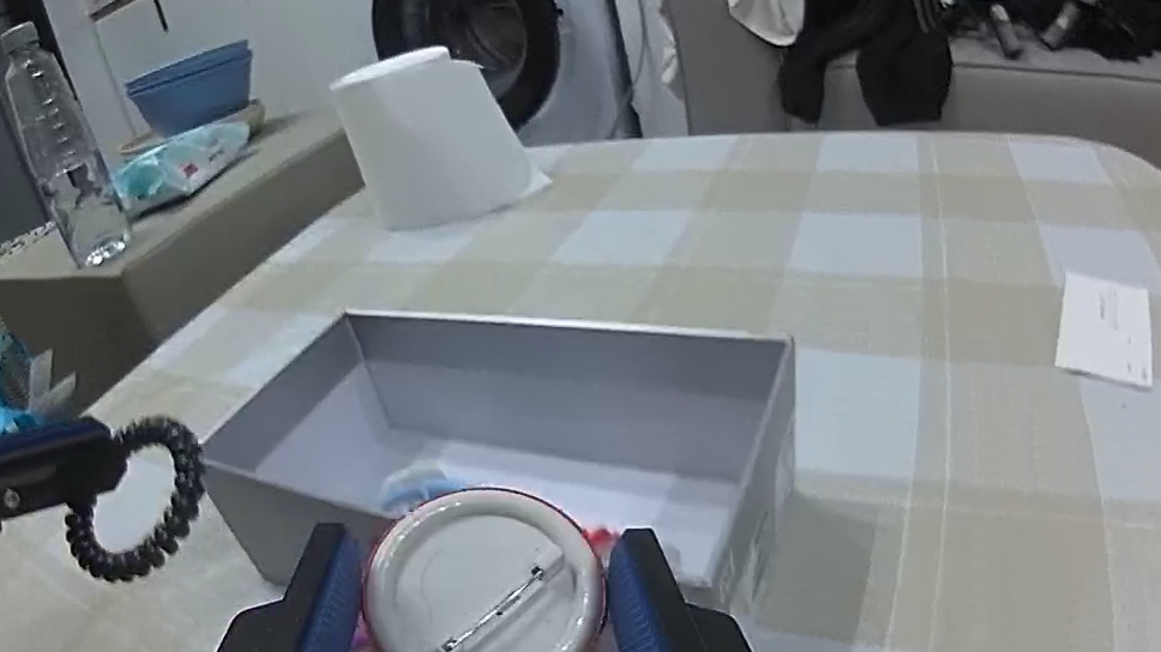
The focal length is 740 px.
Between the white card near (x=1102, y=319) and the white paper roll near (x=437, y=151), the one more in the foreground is the white card.
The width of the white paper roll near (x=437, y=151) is 4 in.
